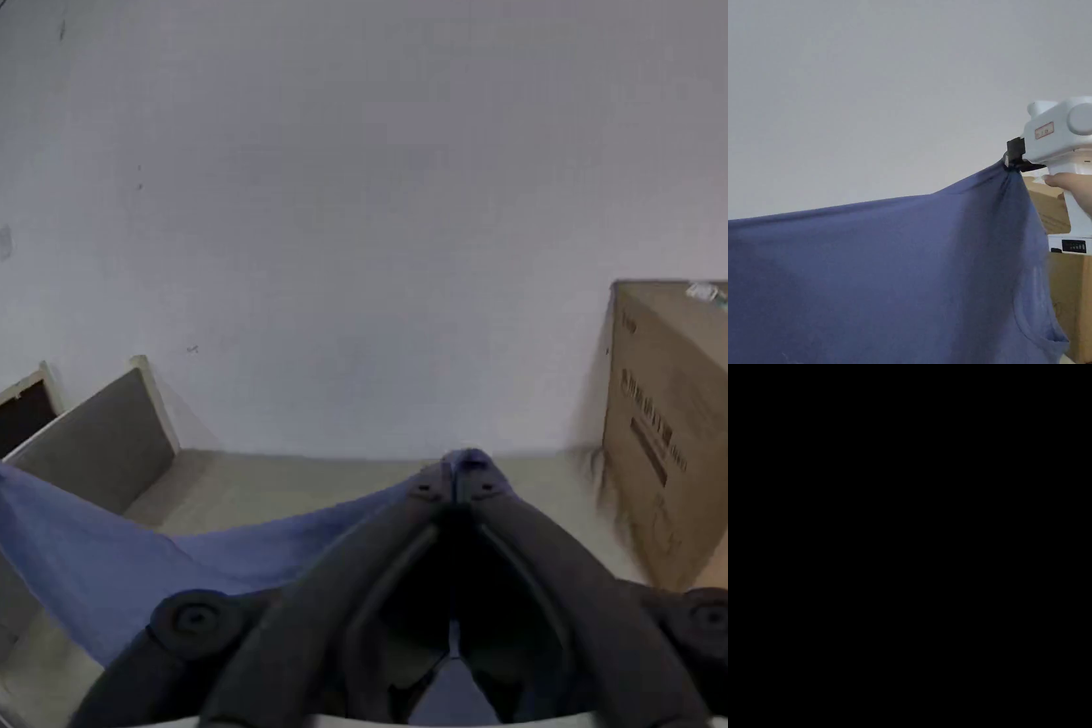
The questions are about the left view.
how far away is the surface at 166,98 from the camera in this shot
86.7 cm.
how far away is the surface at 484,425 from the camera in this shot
103.6 cm.
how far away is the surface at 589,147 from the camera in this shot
64.8 cm.
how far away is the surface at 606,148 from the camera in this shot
63.5 cm.
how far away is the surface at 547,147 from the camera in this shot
68.2 cm.
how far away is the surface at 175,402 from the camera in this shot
133.3 cm.
